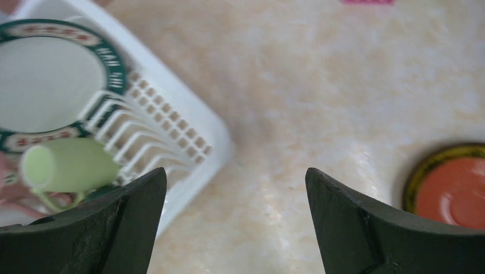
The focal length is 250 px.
1. If the gripper pushed the light green mug sideways away from itself, which way would the light green mug slide, right or left, from the camera's view?
left
2. Should the operator aim the camera further right or left to frame the plate seen at (61, 63) in the middle?
left
